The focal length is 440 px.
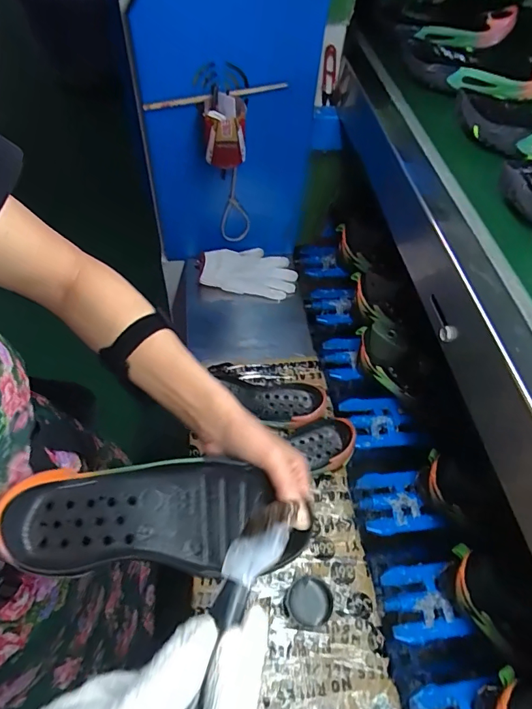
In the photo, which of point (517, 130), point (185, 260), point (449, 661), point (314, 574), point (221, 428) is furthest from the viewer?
point (185, 260)

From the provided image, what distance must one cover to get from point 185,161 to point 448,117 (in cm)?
44.0

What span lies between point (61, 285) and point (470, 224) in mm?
420

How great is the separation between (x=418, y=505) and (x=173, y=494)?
0.474m

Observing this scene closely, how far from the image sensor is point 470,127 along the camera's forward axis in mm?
552

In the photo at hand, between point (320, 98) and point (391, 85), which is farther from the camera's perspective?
point (320, 98)

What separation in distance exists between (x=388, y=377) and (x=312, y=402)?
0.148m

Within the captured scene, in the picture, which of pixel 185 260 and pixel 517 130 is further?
pixel 185 260

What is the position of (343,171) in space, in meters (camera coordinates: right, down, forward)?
(0.147, -0.349, 0.846)

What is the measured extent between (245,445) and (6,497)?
18.7 centimetres

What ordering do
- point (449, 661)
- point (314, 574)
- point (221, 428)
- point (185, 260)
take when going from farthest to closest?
point (185, 260), point (449, 661), point (314, 574), point (221, 428)

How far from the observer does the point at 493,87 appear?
0.629 m

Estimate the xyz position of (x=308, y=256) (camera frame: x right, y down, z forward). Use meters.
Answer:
(0.098, -0.227, 1.019)

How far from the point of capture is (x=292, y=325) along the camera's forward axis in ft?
3.017

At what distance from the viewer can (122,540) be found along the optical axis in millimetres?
354

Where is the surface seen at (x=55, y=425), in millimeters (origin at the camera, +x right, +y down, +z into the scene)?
(-233, 79, 489)

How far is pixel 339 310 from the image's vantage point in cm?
94.5

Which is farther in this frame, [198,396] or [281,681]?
[281,681]

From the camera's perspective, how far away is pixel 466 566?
0.586m

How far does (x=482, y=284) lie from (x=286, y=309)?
51.4 cm

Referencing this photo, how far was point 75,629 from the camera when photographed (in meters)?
0.480

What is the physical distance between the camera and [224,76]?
703 millimetres

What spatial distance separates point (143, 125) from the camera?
76.5 cm
